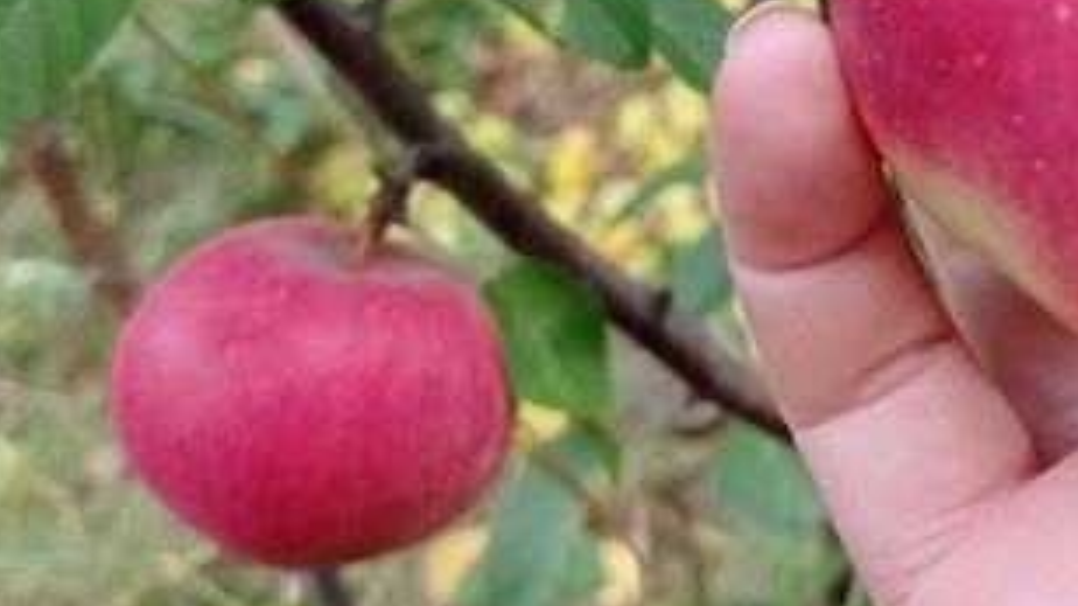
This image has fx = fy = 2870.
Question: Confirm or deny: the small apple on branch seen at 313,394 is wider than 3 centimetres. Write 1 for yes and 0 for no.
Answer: 1

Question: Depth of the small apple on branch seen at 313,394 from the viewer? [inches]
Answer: Looks like 15.2 inches.

